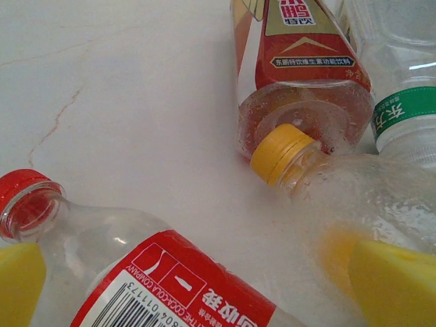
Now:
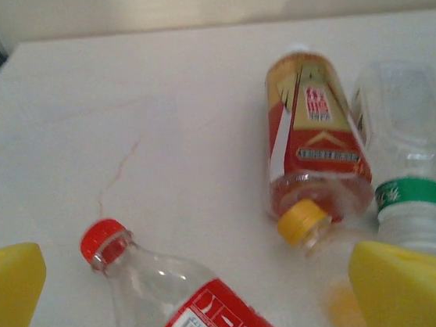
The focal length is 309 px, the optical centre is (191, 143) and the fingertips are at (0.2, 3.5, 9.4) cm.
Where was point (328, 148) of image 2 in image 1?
[312, 54]
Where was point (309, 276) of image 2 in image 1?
[296, 220]
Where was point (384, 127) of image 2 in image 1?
[378, 30]
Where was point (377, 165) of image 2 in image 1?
[373, 77]
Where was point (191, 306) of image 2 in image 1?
[128, 267]
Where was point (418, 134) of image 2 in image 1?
[421, 37]
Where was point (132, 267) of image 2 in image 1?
[58, 230]
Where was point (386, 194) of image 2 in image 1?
[386, 113]
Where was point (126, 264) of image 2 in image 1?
[50, 226]
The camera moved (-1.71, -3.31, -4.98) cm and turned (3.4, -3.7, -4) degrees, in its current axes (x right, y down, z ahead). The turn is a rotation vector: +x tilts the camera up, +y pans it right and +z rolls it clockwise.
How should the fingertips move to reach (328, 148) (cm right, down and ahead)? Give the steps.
Same point in image 1: (312, 54)
Lens distortion: small
Without the rotation = (312, 54) rotated by (-3.4, 3.7, 4) degrees = (339, 81)
Shift in y = 81 - 148 = -67 px
Pixels from centre = 81 - 143 = -62 px
Depth = (focal length * move down - pixels from centre * move ahead) / shift = (309 * (-3.31) - (-62) * (-4.98)) / (-67) = (-1022.79 - 308.76) / (-67) = -1331.55 / (-67) = 19.9 cm
Right of the camera = (x - centre x) * depth / focal length = (328 - 191) * 19.9 / 309 = 8.8 cm
Down from the camera = (y - centre y) * depth / focal length = (148 - 143) * 19.9 / 309 = 0.3 cm
Offset = (right, down, depth) - fingertips = (8.8, 0.3, 19.9) - (0.2, 3.5, 9.4) = (8.6, -3.2, 10.5) cm
If I closed now, would that point be between the fingertips? no
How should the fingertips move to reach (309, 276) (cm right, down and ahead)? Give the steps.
Same point in image 1: (296, 220)
Lens distortion: small
Without the rotation = (296, 220) rotated by (-3.4, 3.7, 4) degrees = (314, 250)
Shift in y = 250 - 276 = -26 px
Pixels from centre = 250 - 143 = 107 px
Depth = (focal length * move down - pixels from centre * move ahead) / shift = (309 * (-3.31) - 107 * (-4.98)) / (-26) = (-1022.79 - (-532.86)) / (-26) = -489.93 / (-26) = 18.8 cm
Right of the camera = (x - centre x) * depth / focal length = (309 - 191) * 18.8 / 309 = 7.2 cm
Down from the camera = (y - centre y) * depth / focal length = (276 - 143) * 18.8 / 309 = 8.1 cm
Offset = (right, down, depth) - fingertips = (7.2, 8.1, 18.8) - (0.2, 3.5, 9.4) = (7.0, 4.6, 9.4) cm
If I closed now, would that point be between the fingertips? no
